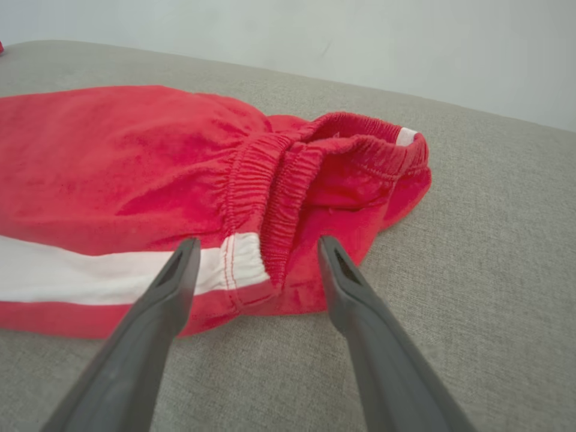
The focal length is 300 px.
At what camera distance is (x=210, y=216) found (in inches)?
5.23

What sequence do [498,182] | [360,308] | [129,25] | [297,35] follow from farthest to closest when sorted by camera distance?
1. [129,25]
2. [297,35]
3. [498,182]
4. [360,308]

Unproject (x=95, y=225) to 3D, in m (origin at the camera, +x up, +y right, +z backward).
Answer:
(-0.004, -0.090, -0.133)

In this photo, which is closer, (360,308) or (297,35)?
(360,308)

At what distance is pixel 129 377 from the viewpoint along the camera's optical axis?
0.058 metres

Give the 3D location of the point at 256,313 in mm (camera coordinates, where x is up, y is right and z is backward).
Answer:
(-47, -15, -140)

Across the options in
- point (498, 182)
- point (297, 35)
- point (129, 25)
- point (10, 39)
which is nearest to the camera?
point (498, 182)

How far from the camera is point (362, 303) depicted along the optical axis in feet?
0.272

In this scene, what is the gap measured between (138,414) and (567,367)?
7.10 inches

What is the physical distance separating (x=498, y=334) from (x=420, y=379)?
11.0 centimetres

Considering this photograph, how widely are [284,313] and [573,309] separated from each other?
0.498 feet

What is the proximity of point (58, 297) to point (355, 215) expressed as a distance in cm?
15.2

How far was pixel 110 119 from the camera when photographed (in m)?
0.166

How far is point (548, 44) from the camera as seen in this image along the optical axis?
0.431 m

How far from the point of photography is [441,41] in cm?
47.5

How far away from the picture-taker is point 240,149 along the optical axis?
0.138 metres

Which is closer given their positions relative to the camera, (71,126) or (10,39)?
(71,126)

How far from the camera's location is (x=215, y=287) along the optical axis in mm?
117

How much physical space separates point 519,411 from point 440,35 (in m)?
0.515

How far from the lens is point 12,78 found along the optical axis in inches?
12.84

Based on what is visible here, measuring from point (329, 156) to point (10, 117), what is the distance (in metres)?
0.193

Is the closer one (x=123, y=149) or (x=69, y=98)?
(x=123, y=149)

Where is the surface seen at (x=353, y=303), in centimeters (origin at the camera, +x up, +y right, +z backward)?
(-2.5, 1.9, -8.4)
